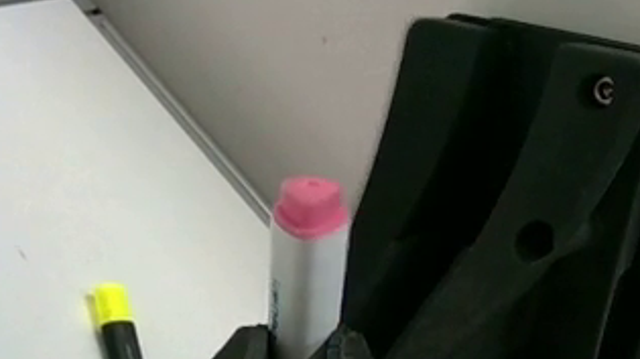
Q1. Imagine walking toward the camera from a point far beyond both objects along its line of sight. Which would you reach first, the yellow cap near (108, 297) or the pink cap near (311, 211)?
A1. the yellow cap

Q2. If a vertical line is drawn on the image halfway between the pink cap near (311, 211) and the yellow cap near (108, 297), is the yellow cap near (108, 297) to its left or right?
A2. left

Q3. If air were blown at the yellow cap near (108, 297) from the outside inward toward the photo's middle, which way would the yellow cap near (108, 297) be pushed, right or left?
A3. right

